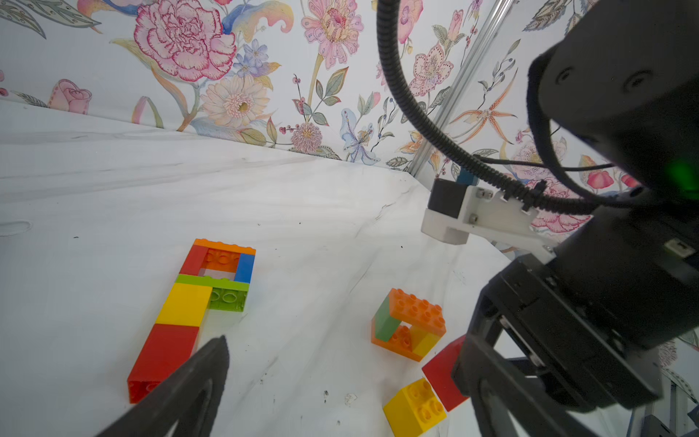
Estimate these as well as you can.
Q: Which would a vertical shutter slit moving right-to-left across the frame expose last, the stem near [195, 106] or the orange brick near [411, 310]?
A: the stem
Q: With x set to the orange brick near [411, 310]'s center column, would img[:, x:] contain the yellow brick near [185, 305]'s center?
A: no
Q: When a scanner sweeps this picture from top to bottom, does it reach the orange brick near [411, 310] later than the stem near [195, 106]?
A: yes
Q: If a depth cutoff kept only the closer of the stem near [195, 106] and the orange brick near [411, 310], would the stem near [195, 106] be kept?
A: no
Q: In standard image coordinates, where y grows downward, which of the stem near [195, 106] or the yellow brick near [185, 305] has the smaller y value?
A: the stem
